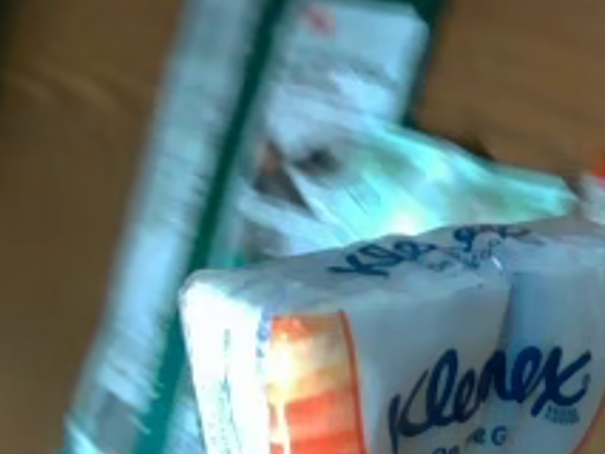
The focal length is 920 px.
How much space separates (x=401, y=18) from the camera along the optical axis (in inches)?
14.33

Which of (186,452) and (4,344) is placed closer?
(186,452)

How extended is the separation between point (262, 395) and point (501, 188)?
9.99 inches

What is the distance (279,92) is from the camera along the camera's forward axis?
0.391 m

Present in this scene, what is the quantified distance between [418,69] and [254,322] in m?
0.290

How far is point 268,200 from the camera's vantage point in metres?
0.385

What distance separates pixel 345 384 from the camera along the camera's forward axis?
0.082 meters

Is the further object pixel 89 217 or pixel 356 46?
pixel 89 217

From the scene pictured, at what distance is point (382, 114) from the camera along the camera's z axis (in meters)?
0.363

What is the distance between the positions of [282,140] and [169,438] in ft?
0.470

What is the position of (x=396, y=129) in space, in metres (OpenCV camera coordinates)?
(0.036, -0.037, 0.359)

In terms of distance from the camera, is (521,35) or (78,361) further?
(78,361)

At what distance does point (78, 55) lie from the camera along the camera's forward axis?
50.9cm

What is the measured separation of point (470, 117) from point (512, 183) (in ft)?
0.112

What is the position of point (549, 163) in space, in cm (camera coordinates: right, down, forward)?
(8.6, -2.2, 32.2)

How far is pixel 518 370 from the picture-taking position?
89mm

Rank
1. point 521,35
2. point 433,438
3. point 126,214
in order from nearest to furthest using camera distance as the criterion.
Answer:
point 433,438 < point 521,35 < point 126,214

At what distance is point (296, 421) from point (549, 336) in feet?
0.090

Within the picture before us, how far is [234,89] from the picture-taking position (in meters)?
0.410

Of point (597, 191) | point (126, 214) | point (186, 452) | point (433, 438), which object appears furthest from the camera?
point (126, 214)

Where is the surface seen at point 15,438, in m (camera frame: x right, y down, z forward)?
(-0.160, 0.119, 0.511)

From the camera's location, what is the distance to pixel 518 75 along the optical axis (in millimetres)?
334
